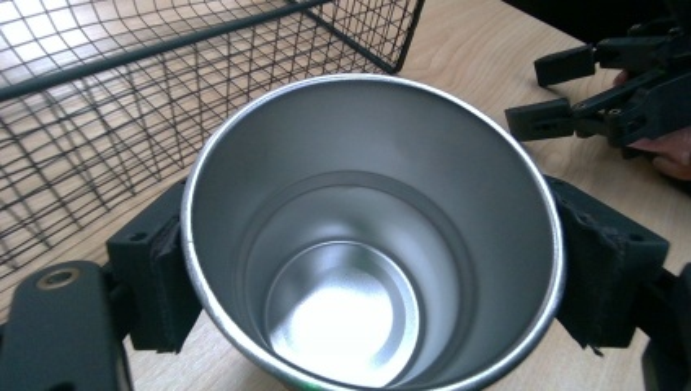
Query: The spot at (222, 41) — depth? Tell me briefly.
Result: 265 mm or so.
Query: Please report the distance between the lens and the spot at (424, 207). Tell me briefly.
Result: About 113 mm.
Query: distance camera the spot at (316, 298)
Answer in a sentence.
Result: Its depth is about 121 mm.
Query: Who's farther from the camera here, the spot at (44, 54) or the spot at (448, 121)? Answer in a sentence.
Result: The farther one is the spot at (44, 54).
Query: Work out how far the spot at (346, 142) is from the camera's viewpoint. Tell me briefly.
Result: About 103 mm.
Query: Tell me if the spot at (496, 171) is beyond 56 mm from the camera.
Result: yes
Query: How far are the spot at (496, 171) and the spot at (316, 298) from each other? Tell me briefly.
Result: Roughly 71 mm in a straight line.
